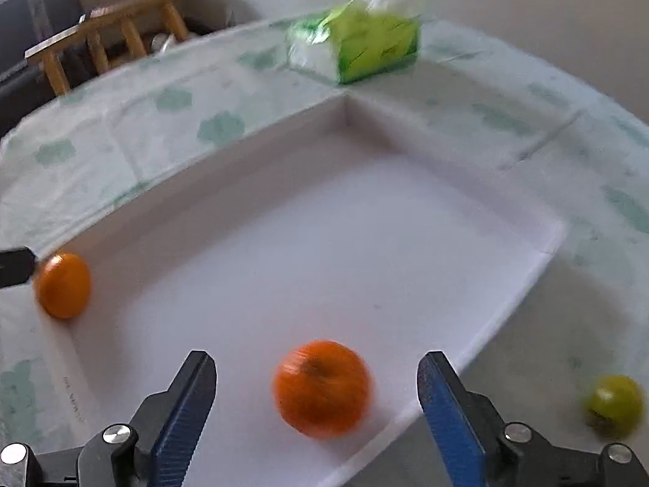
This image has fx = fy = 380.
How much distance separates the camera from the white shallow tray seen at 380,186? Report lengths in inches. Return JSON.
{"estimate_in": 10.5}

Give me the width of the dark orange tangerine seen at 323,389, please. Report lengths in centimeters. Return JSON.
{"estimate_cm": 4.1}

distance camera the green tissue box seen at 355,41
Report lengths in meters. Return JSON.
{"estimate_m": 0.349}

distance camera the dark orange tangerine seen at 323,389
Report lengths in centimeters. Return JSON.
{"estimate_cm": 14.5}

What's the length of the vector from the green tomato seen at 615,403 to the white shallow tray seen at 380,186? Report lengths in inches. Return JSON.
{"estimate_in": 8.1}

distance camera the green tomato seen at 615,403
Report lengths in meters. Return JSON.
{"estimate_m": 0.132}

